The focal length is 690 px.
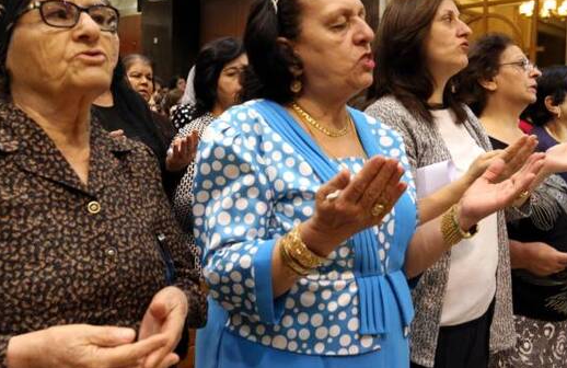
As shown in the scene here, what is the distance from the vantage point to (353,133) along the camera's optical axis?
66.5 inches

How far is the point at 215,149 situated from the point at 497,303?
45.9 inches

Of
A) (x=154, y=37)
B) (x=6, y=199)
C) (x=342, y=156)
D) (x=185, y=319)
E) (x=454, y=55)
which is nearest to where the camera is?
(x=6, y=199)

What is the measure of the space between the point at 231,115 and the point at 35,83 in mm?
442

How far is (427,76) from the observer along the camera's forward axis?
2229 millimetres

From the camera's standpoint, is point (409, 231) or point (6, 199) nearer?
point (6, 199)

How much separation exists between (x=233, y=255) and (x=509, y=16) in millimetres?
7082

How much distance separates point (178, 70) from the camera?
34.0ft

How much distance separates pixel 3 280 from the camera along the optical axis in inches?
41.6

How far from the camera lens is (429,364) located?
192cm

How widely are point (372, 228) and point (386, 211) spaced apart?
0.97 feet

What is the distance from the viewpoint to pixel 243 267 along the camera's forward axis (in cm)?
131

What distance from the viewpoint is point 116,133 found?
2044 mm

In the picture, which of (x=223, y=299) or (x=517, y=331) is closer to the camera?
(x=223, y=299)

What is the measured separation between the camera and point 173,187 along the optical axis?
8.81 ft

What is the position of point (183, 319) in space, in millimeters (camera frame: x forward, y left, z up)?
(1212, 177, -238)

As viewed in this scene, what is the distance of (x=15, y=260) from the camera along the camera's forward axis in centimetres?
106

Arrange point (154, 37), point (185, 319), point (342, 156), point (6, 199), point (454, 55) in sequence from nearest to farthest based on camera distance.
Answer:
point (6, 199)
point (185, 319)
point (342, 156)
point (454, 55)
point (154, 37)

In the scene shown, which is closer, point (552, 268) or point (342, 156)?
point (342, 156)

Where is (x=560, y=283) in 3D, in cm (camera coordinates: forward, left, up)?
(258, -101, -36)

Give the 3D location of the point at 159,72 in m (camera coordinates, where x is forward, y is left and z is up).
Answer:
(10.42, 1.90, 1.70)

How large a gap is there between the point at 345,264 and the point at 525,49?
6.76 meters

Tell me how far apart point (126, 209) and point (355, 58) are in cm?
65
